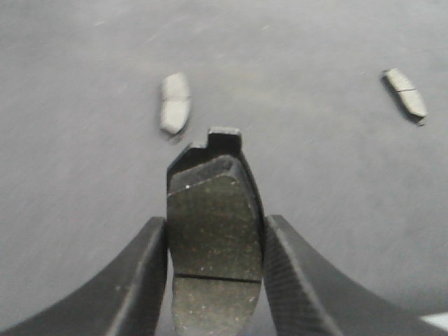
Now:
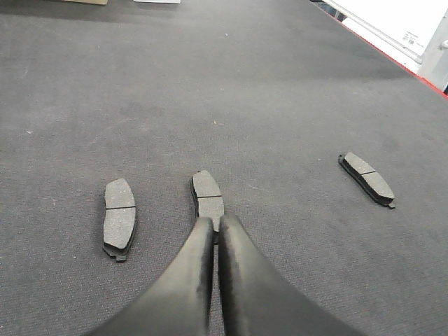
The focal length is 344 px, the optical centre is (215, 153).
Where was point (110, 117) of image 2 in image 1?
[168, 14]
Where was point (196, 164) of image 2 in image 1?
[243, 67]
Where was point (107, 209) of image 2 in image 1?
[165, 99]
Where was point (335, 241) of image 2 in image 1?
[359, 148]
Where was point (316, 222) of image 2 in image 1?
[345, 130]
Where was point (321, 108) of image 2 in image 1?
[377, 20]
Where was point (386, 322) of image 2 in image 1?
[387, 215]
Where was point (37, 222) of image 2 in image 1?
[110, 103]
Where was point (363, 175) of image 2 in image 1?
[402, 92]
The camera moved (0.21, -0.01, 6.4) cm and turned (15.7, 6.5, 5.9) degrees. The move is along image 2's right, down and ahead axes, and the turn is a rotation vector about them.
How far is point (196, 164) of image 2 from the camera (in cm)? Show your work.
Same point in image 1: (243, 67)
Lens distortion: small
With the camera's turn undone = (243, 67) rotated by (-15.7, -6.5, -5.9) degrees = (200, 163)
Disparity in x = 200 - 196 = 4 px, too small to triangulate
Depth ≈ 49.9 cm
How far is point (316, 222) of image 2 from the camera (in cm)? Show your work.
Same point in image 1: (345, 130)
Lens distortion: small
With the camera's turn undone = (345, 130) rotated by (-15.7, -6.5, -5.9) degrees = (305, 213)
Disparity in x = 305 - 316 = -11 px
Pixels from centre = 305 - 215 = 90 px
Depth = (focal length · move right - pixels from centre · move ahead) / disparity = (344 · 0.21 - 90 · 6.4) / (-11) = (72.24 - 576) / (-11) = -503.76 / (-11) = 45.8 cm
